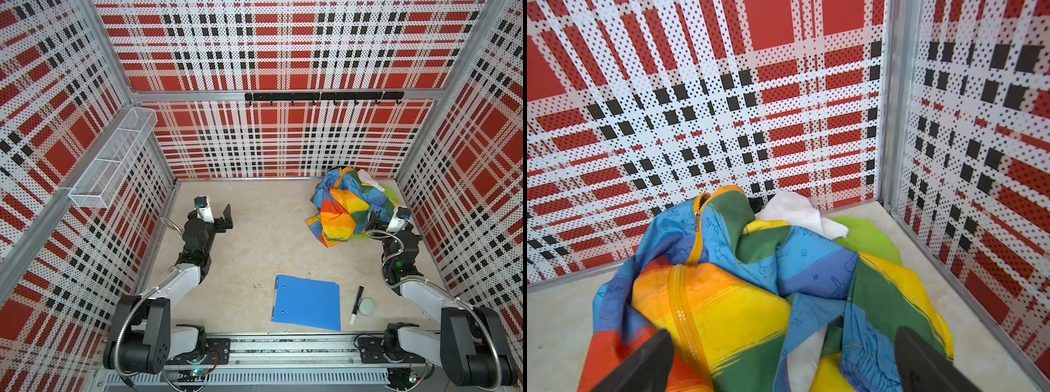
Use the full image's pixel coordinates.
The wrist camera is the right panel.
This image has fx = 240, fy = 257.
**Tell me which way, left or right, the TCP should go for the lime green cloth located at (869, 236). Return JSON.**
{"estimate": "right"}

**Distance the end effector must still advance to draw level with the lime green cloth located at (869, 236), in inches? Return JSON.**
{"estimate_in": 9.7}

